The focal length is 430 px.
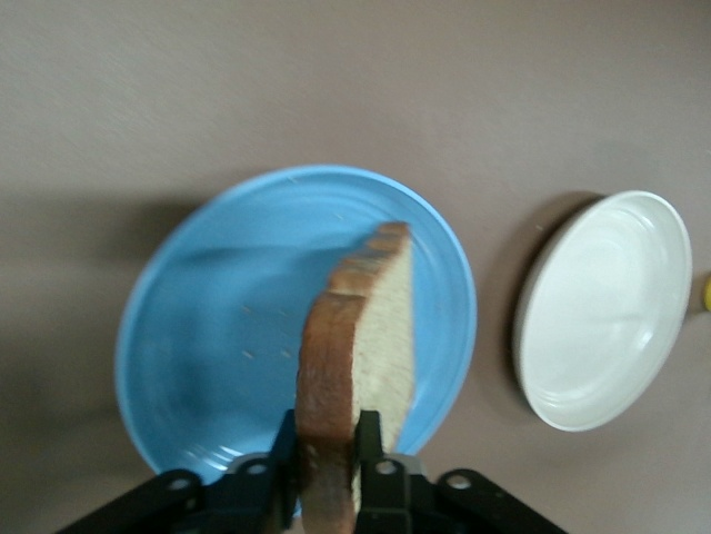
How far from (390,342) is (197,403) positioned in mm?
110

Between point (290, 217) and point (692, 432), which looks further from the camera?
point (692, 432)

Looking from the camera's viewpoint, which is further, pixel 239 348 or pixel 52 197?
pixel 239 348

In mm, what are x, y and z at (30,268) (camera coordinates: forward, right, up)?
(189, -145, 1)

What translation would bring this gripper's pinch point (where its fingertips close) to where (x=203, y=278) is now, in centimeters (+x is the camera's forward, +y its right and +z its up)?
(4.5, -6.5, 5.9)

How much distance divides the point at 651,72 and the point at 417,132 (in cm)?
21.8

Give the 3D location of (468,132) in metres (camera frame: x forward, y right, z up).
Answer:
(0.271, 0.069, 0.087)

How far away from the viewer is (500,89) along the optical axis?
274mm

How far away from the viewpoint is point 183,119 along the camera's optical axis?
7.91 inches

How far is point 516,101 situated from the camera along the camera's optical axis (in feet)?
0.923

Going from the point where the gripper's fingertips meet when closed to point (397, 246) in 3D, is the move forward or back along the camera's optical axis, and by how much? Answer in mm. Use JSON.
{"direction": "forward", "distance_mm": 50}

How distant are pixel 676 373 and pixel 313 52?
1.610 ft

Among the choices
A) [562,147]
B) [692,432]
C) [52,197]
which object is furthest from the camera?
[692,432]

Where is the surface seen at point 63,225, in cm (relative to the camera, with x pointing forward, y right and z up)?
(19.0, -13.2, 2.1)

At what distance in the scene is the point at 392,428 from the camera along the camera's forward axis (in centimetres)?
20.7

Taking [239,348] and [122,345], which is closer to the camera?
[122,345]

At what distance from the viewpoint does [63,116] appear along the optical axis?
18.1 cm

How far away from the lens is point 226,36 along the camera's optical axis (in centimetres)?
20.0

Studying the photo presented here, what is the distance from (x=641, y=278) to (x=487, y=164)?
201mm

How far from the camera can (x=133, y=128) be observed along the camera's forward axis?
7.60 inches

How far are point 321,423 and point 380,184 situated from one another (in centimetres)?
14.2

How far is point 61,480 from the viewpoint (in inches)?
8.47

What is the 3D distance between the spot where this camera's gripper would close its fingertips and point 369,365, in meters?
0.030

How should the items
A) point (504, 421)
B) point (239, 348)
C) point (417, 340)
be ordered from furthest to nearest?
point (504, 421)
point (417, 340)
point (239, 348)

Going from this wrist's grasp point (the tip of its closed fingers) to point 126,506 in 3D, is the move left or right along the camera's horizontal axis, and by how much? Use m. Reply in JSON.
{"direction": "left", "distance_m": 0.045}

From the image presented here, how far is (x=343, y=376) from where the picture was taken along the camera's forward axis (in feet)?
0.418

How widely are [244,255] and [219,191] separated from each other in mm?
34
